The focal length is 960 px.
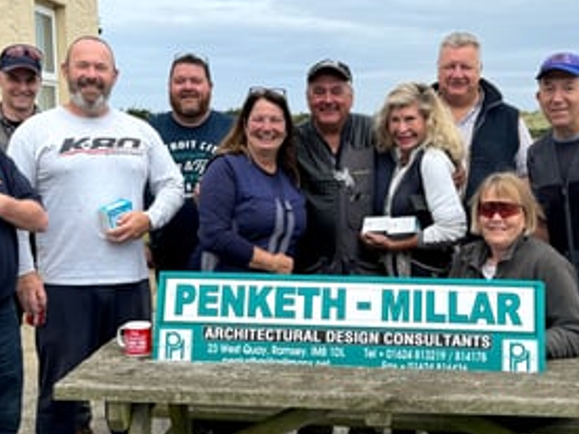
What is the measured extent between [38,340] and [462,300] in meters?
2.00

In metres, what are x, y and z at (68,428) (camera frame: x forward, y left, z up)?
(4.35, 1.01, -0.97)

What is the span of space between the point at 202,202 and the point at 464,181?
1.20m

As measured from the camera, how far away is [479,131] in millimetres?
4509

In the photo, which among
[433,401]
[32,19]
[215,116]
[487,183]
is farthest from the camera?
[32,19]

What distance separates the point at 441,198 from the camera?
4.07 m

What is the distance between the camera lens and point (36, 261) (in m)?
4.34

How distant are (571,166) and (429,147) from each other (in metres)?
0.61

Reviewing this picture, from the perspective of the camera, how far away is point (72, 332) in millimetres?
4198

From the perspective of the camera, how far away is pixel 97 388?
310 centimetres

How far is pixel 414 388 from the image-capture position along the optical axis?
304cm

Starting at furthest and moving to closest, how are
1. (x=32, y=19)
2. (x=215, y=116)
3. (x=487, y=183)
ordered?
(x=32, y=19)
(x=215, y=116)
(x=487, y=183)

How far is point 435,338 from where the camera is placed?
3.31 m

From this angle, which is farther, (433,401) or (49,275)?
(49,275)

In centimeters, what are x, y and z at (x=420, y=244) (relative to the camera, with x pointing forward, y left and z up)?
(410, -56, -12)

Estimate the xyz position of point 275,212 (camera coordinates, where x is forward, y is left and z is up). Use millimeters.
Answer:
(4095, 57, 15)

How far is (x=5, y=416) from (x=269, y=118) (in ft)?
5.45

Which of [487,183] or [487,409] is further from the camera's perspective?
[487,183]

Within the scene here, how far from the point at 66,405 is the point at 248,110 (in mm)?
1598

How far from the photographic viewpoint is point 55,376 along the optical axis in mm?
4278

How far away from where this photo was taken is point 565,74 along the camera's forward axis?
3.77m

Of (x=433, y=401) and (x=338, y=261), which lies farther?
(x=338, y=261)

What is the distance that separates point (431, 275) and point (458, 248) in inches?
10.5
